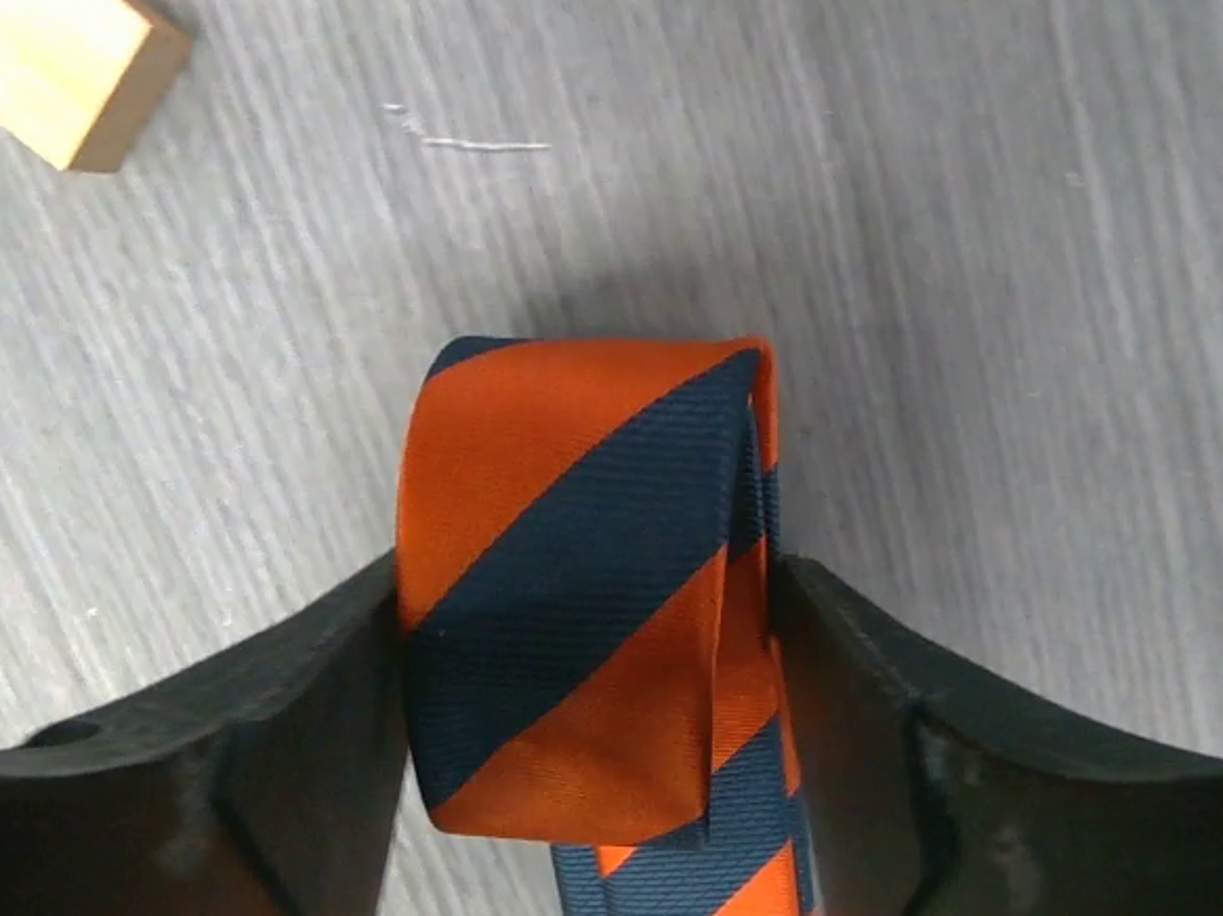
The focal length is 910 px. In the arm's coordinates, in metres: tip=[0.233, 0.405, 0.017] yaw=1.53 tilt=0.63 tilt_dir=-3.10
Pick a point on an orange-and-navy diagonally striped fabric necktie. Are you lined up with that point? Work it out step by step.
Orange-and-navy diagonally striped fabric necktie: pixel (589, 517)
Going straight down, the gripper lands at: (598, 569)
Gap right in the image: about 0.002 m
Gap up in the image: about 0.020 m
Image right, in the arm's axes = (cos(yaw), sin(yaw)) = (cos(1.53), sin(1.53)) = (0.041, 0.999)
Image up, in the arm's axes = (-sin(yaw), cos(yaw)) = (-0.999, 0.041)
Move = gap right * image right + gap up * image up = 0.002 * (0.041, 0.999) + 0.020 * (-0.999, 0.041) = (-0.020, 0.003) m
New position = tip + move = (0.233, 0.405) + (-0.020, 0.003) = (0.213, 0.408) m
Distance to move = sqrt((-0.020)^2 + 0.003^2) = 0.02022 m
Lined up (within 0.02 m)? 0.02022 >= 0.02, so no
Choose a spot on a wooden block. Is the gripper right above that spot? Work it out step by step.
Wooden block: pixel (32, 32)
Going straight down, the gripper lands at: (598, 569)
Gap right in the image: about -0.076 m
Gap up in the image: about 0.080 m
Image right, in the arm's axes = (cos(yaw), sin(yaw)) = (cos(1.53), sin(1.53)) = (0.041, 0.999)
Image up, in the arm's axes = (-sin(yaw), cos(yaw)) = (-0.999, 0.041)
Move = gap right * image right + gap up * image up = -0.076 * (0.041, 0.999) + 0.080 * (-0.999, 0.041) = (-0.083, -0.073) m
New position = tip + move = (0.233, 0.405) + (-0.083, -0.073) = (0.150, 0.332) m
Distance to move = sqrt((-0.083)^2 + (-0.073)^2) = 0.111 m
Lined up (within 0.02 m)? 0.111 >= 0.02, so no
